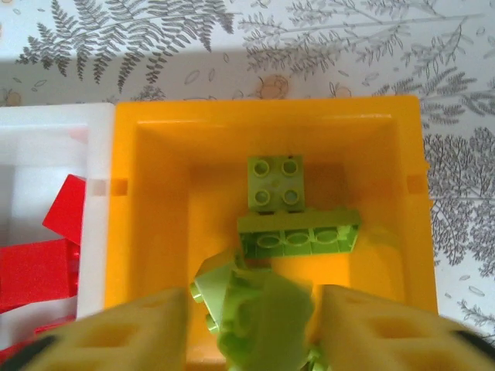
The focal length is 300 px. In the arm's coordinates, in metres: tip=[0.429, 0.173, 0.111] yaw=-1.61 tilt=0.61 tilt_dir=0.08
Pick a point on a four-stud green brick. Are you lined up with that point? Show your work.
Four-stud green brick: at (276, 182)
Where the gripper would land if lowered vertically: (264, 268)
Gap right in the image ≈ 0.009 m
Gap up in the image ≈ 0.048 m
Image right, in the arm's axes = (cos(yaw), sin(yaw)) = (cos(-1.61), sin(-1.61)) = (-0.039, -0.999)
Image up, in the arm's axes = (-sin(yaw), cos(yaw)) = (0.999, -0.039)
Move = gap right × image right + gap up × image up = 0.009 × (-0.039, -0.999) + 0.048 × (0.999, -0.039) = (0.048, -0.011) m
New position = tip + move = (0.429, 0.173) + (0.048, -0.011) = (0.477, 0.162) m
Distance to move = √(0.048² + (-0.011)²) = 0.049 m
Lined up (within 0.02 m)? 0.049 ≥ 0.02, so no
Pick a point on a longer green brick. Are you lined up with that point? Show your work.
Longer green brick: at (298, 236)
Where the gripper would land if lowered vertically: (264, 268)
Gap right in the image ≈ 0.019 m
Gap up in the image ≈ 0.019 m
Image right, in the arm's axes = (cos(yaw), sin(yaw)) = (cos(-1.61), sin(-1.61)) = (-0.039, -0.999)
Image up, in the arm's axes = (-sin(yaw), cos(yaw)) = (0.999, -0.039)
Move = gap right × image right + gap up × image up = 0.019 × (-0.039, -0.999) + 0.019 × (0.999, -0.039) = (0.018, -0.020) m
New position = tip + move = (0.429, 0.173) + (0.018, -0.020) = (0.447, 0.153) m
Distance to move = √(0.018² + (-0.020)²) = 0.027 m
Lined up (within 0.02 m)? 0.027 ≥ 0.02, so no
